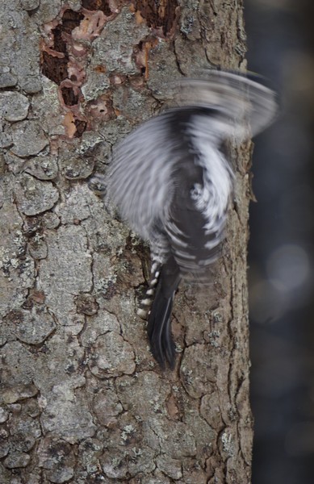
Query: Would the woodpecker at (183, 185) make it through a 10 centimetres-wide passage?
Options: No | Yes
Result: Yes
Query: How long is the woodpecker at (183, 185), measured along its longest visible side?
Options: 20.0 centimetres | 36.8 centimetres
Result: 20.0 centimetres
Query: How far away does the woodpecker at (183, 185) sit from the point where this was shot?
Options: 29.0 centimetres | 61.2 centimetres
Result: 61.2 centimetres
